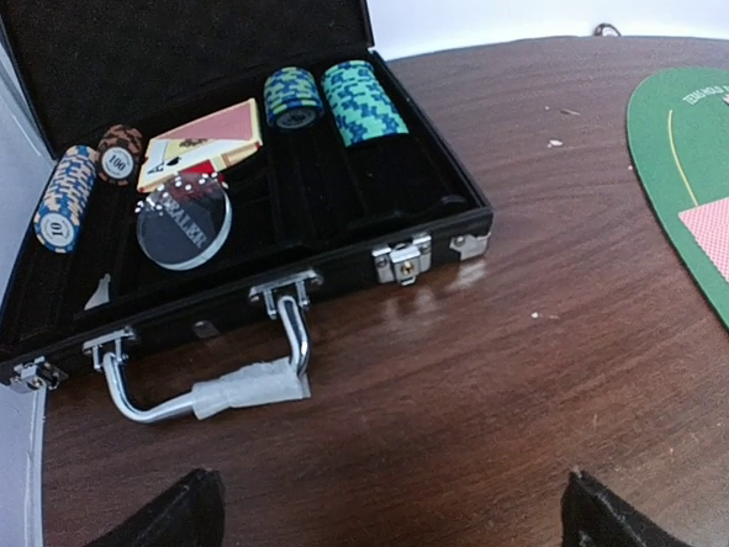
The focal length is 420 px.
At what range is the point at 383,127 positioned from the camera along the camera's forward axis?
0.749 feet

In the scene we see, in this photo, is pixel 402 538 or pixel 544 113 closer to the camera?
pixel 402 538

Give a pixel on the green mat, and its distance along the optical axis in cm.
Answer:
(690,139), 24.4 cm

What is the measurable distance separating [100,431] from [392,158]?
0.22 m

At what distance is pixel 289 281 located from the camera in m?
0.18

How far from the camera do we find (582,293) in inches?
7.29

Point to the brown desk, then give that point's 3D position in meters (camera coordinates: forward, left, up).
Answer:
(498,398), at (0.162, -0.056, -0.052)

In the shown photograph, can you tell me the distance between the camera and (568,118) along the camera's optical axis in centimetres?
27.3

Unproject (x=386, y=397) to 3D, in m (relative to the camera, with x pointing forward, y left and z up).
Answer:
(0.171, -0.009, -0.053)

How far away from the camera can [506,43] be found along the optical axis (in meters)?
0.36

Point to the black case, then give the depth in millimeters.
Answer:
(352, 267), 184 millimeters

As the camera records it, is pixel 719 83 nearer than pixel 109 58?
No

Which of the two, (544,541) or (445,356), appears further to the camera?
(445,356)

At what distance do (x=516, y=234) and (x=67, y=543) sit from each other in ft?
0.94

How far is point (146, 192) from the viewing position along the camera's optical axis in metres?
0.25

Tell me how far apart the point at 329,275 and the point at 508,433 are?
0.10 metres

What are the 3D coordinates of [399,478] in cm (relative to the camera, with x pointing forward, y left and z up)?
(14.9, -1.3, -8.1)

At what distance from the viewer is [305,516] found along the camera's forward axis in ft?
0.47

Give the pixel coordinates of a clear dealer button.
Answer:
(184, 224)

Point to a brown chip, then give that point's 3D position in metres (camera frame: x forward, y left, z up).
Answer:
(120,154), at (0.274, 0.188, 0.092)

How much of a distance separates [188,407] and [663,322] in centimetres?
22.9

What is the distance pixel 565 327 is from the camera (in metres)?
0.18
